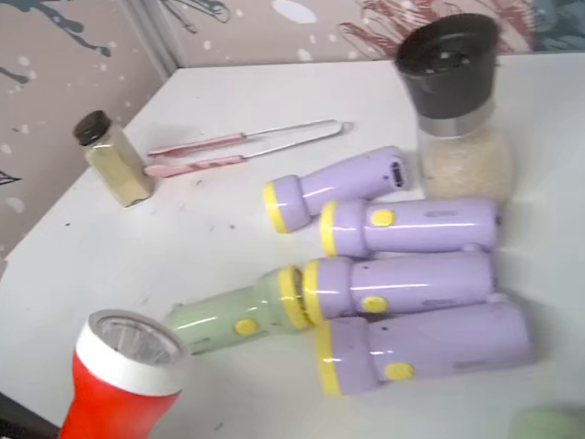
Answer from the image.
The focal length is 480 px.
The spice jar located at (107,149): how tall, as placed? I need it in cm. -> 10.4
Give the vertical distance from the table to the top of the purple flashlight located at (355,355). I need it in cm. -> 4.5
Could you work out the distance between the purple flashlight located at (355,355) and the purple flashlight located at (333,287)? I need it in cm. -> 5.2
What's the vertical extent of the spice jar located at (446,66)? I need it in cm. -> 12.9
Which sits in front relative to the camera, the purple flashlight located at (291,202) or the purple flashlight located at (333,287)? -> purple flashlight located at (333,287)
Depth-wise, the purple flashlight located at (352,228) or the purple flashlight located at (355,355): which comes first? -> purple flashlight located at (355,355)
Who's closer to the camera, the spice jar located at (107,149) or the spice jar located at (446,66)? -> spice jar located at (446,66)
